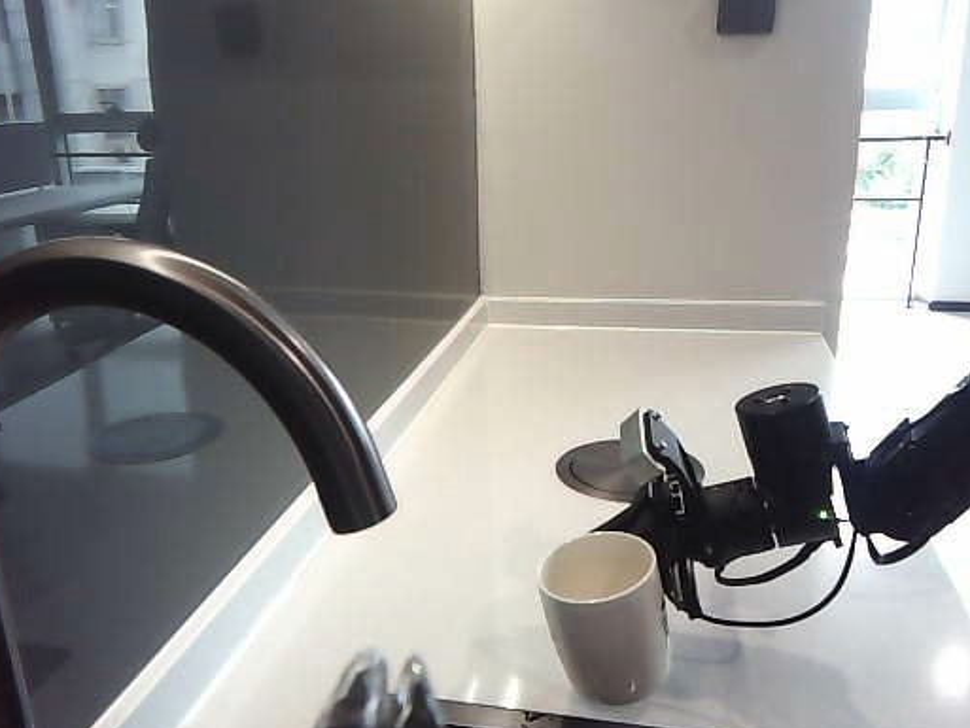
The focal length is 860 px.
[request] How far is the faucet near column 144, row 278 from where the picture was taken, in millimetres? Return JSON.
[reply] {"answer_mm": 287}
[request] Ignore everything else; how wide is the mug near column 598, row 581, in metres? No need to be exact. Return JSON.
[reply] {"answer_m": 0.09}
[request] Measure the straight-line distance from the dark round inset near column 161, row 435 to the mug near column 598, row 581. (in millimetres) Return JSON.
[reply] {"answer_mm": 352}
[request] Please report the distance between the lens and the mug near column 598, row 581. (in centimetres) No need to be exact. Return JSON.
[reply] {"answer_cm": 66}
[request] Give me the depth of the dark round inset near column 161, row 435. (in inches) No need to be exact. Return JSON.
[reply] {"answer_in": 26}
